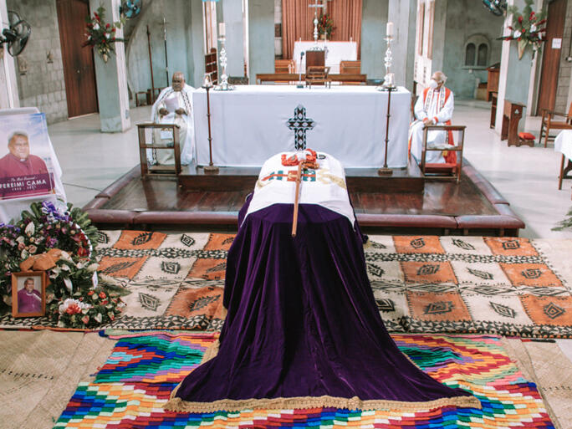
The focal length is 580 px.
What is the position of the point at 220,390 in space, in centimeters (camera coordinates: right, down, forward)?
(-37, 100, 332)

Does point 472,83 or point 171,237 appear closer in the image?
point 171,237

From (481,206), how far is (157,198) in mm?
3710

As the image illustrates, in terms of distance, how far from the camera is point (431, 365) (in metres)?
3.68

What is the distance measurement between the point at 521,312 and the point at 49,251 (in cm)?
372

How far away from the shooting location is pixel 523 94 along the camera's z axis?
36.5 ft

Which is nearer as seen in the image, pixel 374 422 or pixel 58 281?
pixel 374 422

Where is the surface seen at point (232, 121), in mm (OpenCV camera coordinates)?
(-690, -1186, 7429)

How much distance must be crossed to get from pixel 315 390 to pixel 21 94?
36.9 ft

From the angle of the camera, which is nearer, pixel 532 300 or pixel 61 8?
pixel 532 300

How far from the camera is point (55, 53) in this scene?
1337cm

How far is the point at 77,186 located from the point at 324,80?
145 inches

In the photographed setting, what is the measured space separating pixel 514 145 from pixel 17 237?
28.4 ft

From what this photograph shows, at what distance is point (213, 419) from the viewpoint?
316cm

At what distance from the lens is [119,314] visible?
449 centimetres

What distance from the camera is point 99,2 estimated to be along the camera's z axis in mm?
11419

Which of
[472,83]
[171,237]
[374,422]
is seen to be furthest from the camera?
[472,83]

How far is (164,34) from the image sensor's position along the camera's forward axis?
1693 centimetres

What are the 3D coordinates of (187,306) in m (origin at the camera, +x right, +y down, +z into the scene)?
(-0.78, 0.73, 4.60)

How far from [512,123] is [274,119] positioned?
515 cm

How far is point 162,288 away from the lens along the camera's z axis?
4.93 meters

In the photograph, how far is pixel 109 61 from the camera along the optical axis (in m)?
11.4

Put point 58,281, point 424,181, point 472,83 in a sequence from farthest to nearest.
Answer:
point 472,83
point 424,181
point 58,281
